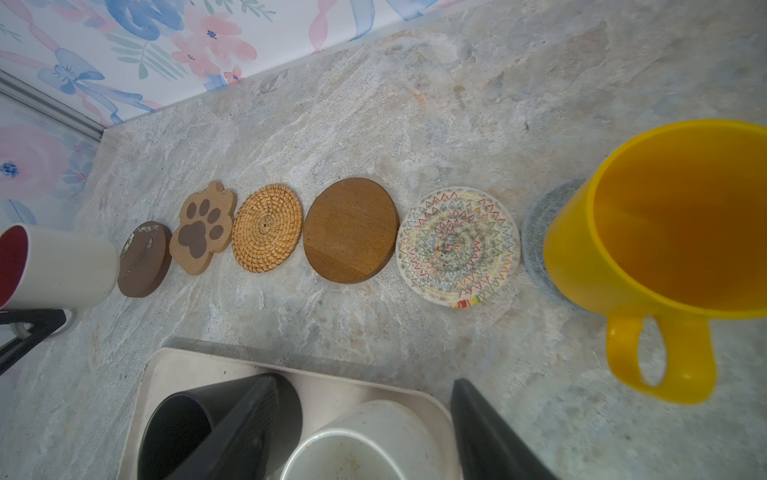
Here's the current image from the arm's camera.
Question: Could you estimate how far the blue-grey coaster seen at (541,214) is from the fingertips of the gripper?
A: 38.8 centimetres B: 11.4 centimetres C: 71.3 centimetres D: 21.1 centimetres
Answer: D: 21.1 centimetres

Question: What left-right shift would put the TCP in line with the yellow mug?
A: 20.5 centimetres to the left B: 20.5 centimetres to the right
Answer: B: 20.5 centimetres to the right

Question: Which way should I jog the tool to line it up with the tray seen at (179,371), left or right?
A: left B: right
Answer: A: left

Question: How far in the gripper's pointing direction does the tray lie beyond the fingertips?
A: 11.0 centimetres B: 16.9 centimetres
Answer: B: 16.9 centimetres

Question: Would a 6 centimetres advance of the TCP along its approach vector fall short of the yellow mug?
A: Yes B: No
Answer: A: Yes

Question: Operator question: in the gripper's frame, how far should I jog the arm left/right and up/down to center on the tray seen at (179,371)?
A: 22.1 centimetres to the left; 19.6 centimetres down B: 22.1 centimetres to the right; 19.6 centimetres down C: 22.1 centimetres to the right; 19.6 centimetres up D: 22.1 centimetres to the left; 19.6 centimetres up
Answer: A: 22.1 centimetres to the left; 19.6 centimetres down

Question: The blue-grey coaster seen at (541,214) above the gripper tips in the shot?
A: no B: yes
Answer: B: yes

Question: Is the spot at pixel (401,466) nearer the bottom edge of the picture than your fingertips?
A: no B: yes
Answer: B: yes

